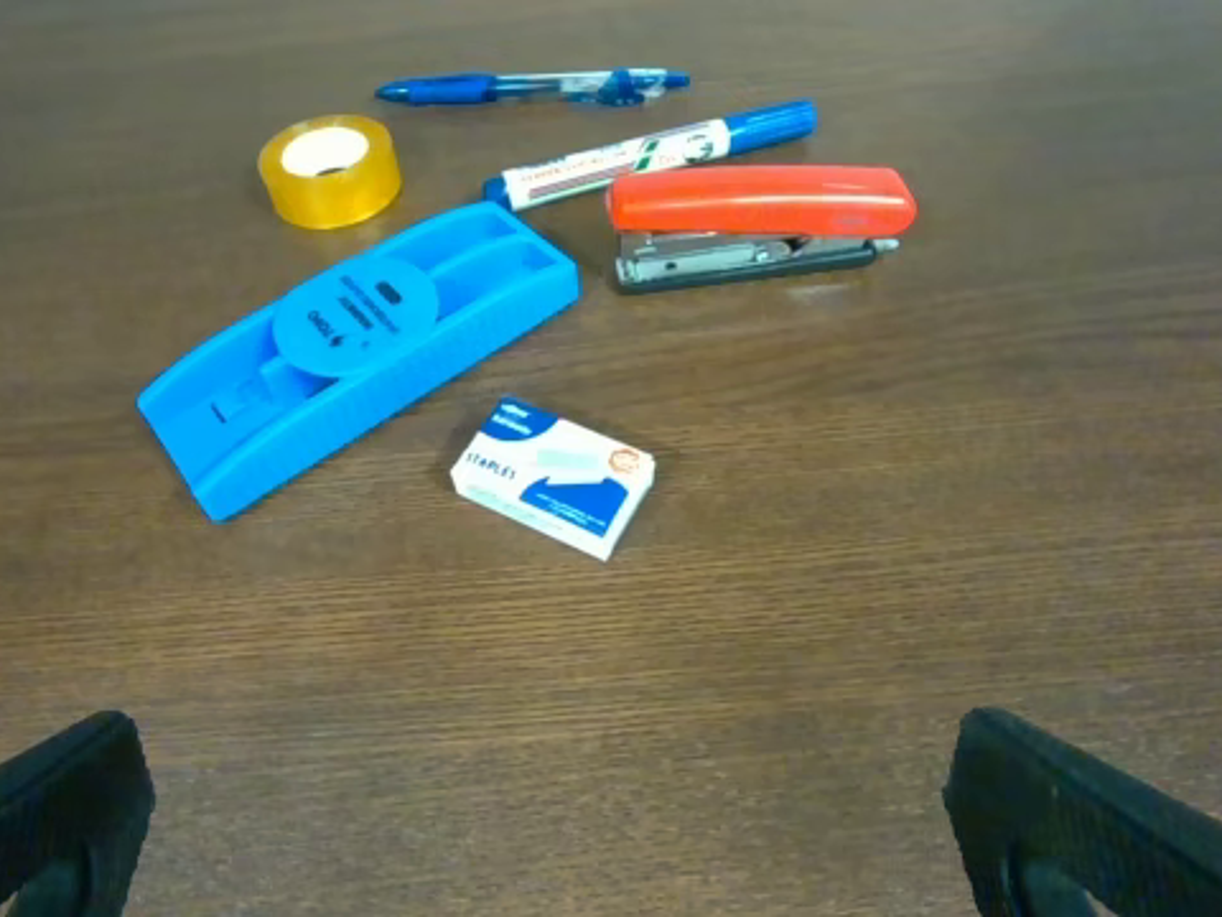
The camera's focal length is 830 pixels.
How much is the width of the yellow tape roll (centimeters)?
5.4
If you measured the long blue plastic case with a tape, what would you get along its longest side (centimeters)?
13.9
Do you think the marker or the red stapler is closer to the camera?
red stapler
Could you figure out which of the yellow tape roll and the blue pen is farther away?
blue pen
